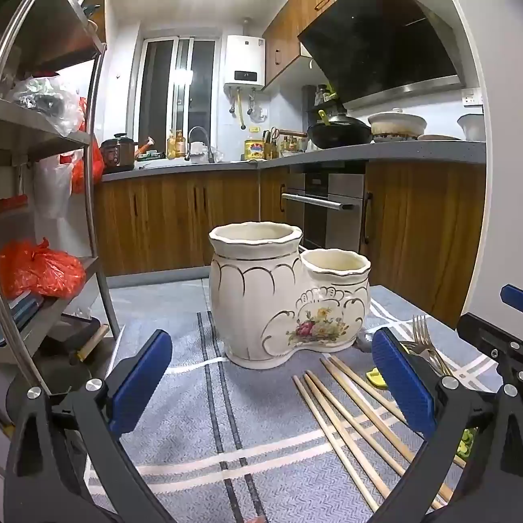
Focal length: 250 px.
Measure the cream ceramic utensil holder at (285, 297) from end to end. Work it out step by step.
True span ≈ 13.6 cm
Edge pixels: (289, 225), (290, 357)
Apparent span = √((290 − 289)² + (357 − 225)²) = 132 px
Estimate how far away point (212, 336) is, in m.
0.280
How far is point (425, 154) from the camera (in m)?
0.411
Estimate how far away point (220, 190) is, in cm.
155.1
